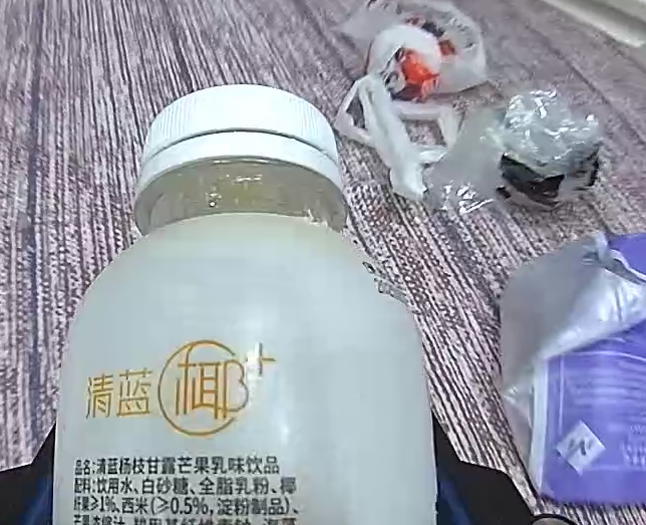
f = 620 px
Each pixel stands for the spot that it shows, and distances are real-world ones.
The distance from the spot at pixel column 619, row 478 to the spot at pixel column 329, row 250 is 6 in.
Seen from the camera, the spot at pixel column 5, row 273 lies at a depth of 8 in.
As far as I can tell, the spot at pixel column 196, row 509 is 3 in from the camera.
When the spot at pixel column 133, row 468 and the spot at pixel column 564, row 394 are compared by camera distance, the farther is the spot at pixel column 564, row 394.
